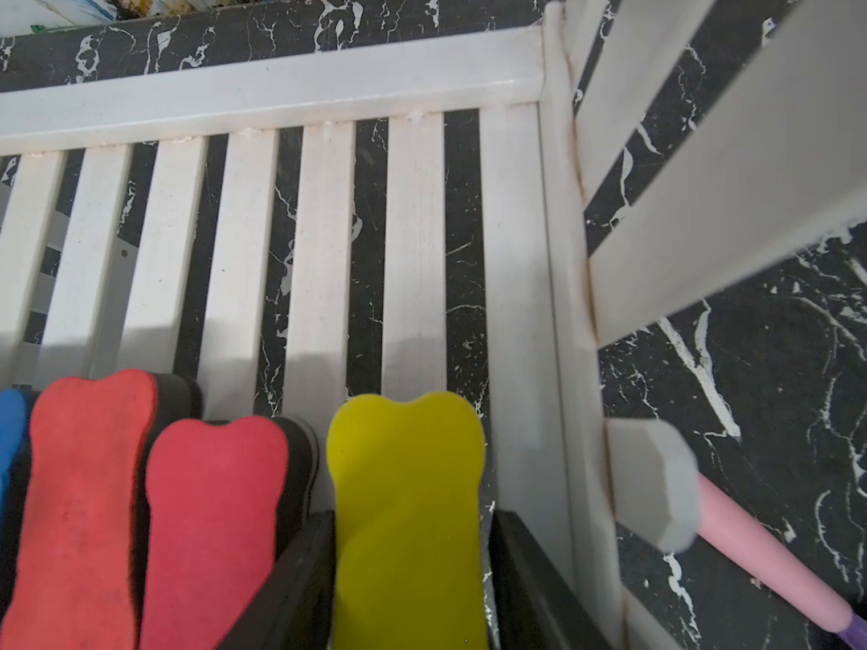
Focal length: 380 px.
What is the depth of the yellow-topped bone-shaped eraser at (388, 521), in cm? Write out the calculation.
Physical size: about 3.2 cm
Opposite edges: (336, 522), (478, 520)
Apparent size = sqrt((478 - 336)^2 + (522 - 520)^2) = 142 px
Depth = focal length * physical size / apparent size = 380 * 3.2 / 142 = 8.6 cm
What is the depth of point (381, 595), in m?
0.082
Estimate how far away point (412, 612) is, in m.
0.080
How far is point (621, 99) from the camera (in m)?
0.084
